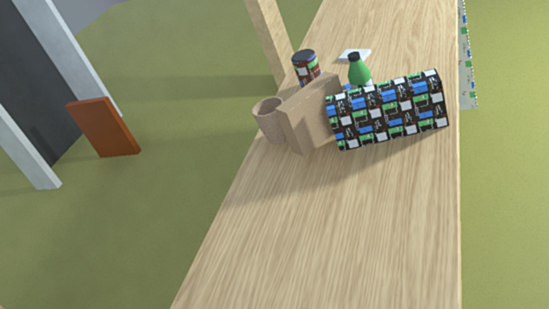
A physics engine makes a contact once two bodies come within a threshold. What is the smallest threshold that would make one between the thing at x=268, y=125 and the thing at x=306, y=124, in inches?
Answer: 1.6
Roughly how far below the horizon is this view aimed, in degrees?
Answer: 35
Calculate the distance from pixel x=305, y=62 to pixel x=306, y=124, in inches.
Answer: 11.2
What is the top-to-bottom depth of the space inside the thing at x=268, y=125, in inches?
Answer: 4.0
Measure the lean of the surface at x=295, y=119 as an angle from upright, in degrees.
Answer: 0
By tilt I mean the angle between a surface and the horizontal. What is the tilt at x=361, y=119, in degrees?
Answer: 90
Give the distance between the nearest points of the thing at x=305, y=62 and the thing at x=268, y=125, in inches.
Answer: 6.7
